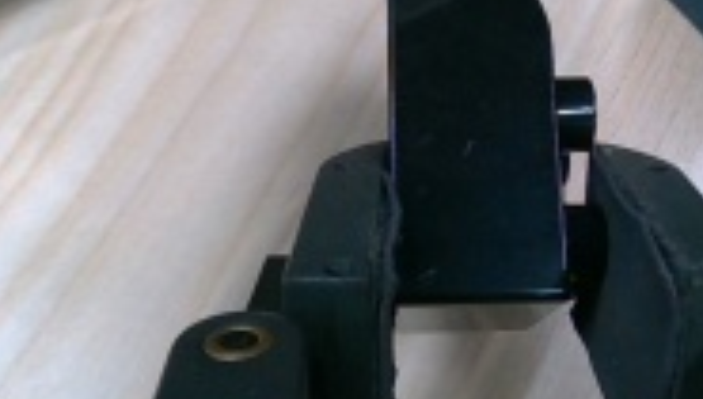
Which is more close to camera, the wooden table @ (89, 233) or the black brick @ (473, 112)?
the black brick
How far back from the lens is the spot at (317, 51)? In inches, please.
5.8 inches
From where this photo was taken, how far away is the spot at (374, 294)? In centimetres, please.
7.7 centimetres
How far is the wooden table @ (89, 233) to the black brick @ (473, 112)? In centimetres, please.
7.7 centimetres
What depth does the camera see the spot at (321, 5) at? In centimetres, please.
15.1 centimetres
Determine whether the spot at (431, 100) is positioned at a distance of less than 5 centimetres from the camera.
no
